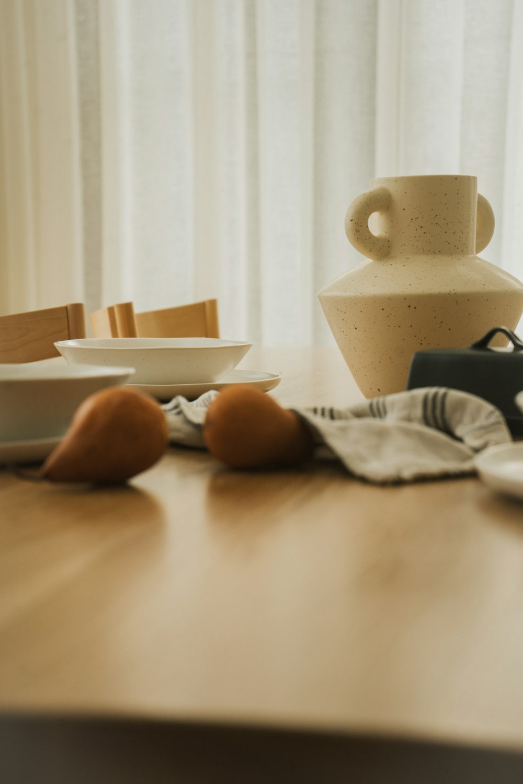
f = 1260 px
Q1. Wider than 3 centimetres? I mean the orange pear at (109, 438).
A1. Yes

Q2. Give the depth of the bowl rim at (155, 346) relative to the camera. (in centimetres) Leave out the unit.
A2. 136.8

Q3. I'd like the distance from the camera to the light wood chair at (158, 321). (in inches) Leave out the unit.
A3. 86.5

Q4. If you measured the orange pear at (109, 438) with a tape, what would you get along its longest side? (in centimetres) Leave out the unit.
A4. 10.1

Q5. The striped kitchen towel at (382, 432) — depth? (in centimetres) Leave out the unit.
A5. 102.2

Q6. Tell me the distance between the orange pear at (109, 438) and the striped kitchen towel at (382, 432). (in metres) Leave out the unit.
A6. 0.229

